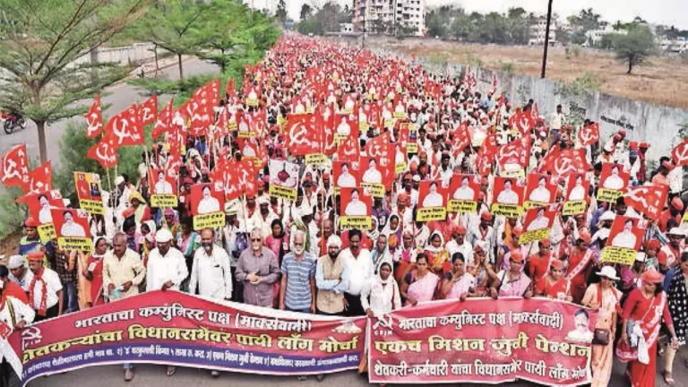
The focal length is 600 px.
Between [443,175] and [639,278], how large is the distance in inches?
166

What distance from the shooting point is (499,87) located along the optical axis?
2548cm

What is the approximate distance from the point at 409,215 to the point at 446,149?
4.14 metres

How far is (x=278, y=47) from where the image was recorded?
62.6m

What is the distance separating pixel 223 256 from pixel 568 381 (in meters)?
3.63

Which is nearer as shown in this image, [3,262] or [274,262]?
[274,262]

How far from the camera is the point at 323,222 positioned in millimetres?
7141

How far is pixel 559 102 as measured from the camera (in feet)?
65.7

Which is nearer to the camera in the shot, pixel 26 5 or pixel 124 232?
pixel 124 232

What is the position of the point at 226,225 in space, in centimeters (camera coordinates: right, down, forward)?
(-146, 40, 744)

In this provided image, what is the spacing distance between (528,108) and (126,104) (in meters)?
21.4

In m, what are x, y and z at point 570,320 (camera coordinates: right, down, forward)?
(2.18, 1.22, 5.77)

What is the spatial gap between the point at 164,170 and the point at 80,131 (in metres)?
4.20

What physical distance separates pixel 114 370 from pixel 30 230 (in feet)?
5.94

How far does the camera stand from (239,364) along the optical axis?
591 cm

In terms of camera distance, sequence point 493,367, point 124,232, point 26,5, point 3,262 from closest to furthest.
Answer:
point 493,367, point 124,232, point 3,262, point 26,5

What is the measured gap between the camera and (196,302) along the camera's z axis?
5828 millimetres

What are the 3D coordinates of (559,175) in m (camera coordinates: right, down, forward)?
(3.28, -0.28, 9.11)

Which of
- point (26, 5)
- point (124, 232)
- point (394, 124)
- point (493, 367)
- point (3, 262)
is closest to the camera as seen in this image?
point (493, 367)

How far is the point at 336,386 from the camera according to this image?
5.88 metres

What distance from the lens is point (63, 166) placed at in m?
11.6

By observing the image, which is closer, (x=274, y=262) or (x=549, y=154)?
(x=274, y=262)

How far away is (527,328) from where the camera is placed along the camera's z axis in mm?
5789
